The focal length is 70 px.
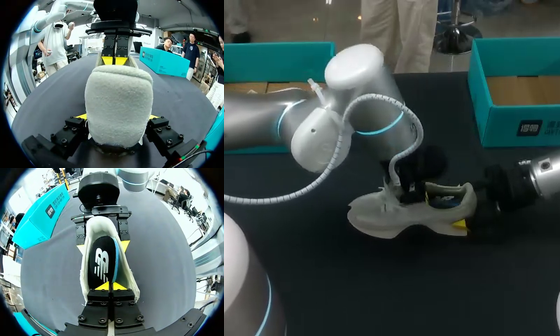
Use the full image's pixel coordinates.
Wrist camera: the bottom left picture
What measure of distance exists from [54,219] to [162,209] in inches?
22.83

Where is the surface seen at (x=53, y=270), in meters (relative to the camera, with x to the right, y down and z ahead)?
(-0.188, 0.054, 0.183)

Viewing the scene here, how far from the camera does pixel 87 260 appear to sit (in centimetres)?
11.7

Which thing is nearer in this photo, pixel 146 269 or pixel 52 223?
pixel 146 269

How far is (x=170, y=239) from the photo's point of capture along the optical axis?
22.6 centimetres

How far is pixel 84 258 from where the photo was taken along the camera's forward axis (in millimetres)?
114

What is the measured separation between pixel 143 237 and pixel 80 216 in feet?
0.641

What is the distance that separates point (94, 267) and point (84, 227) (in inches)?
3.59

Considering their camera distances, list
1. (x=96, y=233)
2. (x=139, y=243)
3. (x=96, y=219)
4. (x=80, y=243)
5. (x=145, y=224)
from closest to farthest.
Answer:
1. (x=96, y=219)
2. (x=96, y=233)
3. (x=80, y=243)
4. (x=139, y=243)
5. (x=145, y=224)

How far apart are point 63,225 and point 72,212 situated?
8.6 centimetres

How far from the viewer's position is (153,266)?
191mm

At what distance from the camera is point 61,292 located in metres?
0.161

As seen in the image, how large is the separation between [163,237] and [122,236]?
0.193 m

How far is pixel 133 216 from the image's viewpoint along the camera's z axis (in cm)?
25.8

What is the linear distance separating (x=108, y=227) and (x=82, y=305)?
20.0 centimetres

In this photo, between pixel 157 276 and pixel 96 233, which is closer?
pixel 96 233

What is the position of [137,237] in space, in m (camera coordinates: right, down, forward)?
(0.085, -0.053, 0.224)

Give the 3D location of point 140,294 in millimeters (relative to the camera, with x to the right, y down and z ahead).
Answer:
(78, 108, 164)

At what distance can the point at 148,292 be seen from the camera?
16.5 centimetres

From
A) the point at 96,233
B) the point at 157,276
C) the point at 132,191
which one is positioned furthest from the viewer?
the point at 132,191

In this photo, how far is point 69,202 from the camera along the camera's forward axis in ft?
1.040

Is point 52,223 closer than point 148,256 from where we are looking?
No

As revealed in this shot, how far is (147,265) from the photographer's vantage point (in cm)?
19.2
